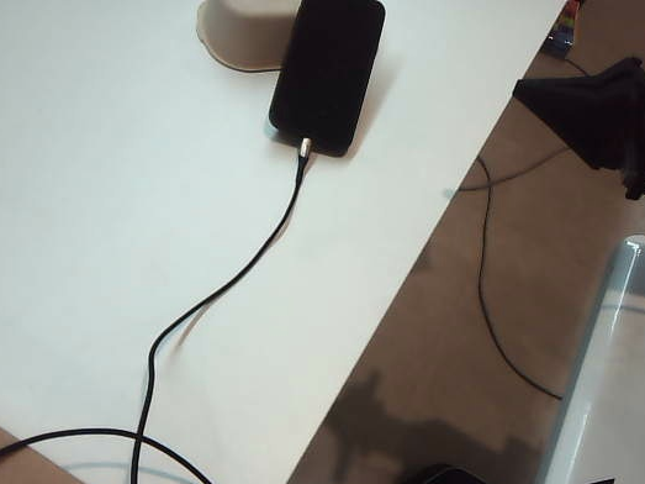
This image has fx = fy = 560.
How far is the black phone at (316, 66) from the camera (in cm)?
52.7
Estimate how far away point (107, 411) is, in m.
0.386
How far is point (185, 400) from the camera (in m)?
0.400
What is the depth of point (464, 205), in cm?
150.2
